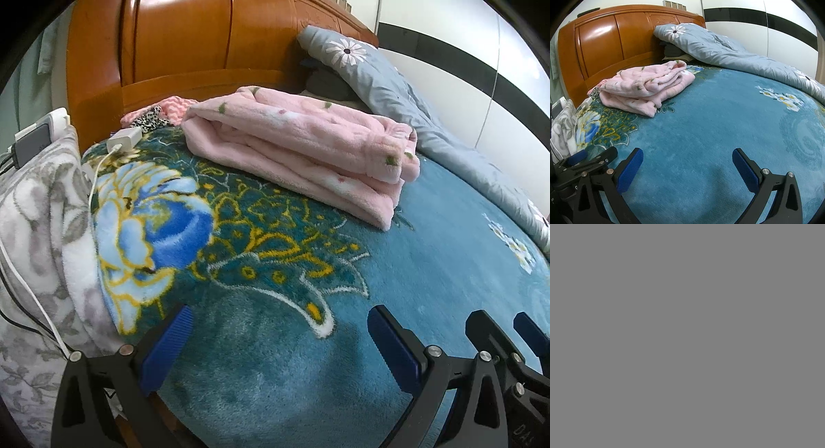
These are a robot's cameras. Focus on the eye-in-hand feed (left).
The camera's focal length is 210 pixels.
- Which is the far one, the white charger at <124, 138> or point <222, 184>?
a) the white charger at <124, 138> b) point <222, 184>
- a)
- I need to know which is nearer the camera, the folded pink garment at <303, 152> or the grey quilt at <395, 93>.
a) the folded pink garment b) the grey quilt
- a)
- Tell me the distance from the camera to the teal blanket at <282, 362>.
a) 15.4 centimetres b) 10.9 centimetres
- b)
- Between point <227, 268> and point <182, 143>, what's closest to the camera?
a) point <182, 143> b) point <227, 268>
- b)
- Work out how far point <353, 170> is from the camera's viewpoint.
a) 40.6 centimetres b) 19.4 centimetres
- b)
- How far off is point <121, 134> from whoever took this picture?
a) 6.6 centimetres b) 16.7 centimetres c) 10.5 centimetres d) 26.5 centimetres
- d)
